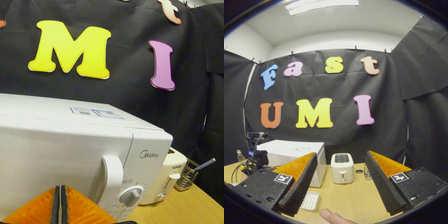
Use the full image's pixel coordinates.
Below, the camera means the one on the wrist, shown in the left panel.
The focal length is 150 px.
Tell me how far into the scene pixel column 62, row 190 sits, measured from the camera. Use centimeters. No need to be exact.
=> 12cm
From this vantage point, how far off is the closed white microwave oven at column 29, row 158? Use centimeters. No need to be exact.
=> 13cm
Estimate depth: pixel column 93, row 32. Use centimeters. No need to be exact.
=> 59cm
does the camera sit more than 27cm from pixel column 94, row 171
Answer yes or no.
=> No
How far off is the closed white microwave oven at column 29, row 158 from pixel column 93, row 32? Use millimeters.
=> 652mm
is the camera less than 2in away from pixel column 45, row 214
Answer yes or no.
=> No
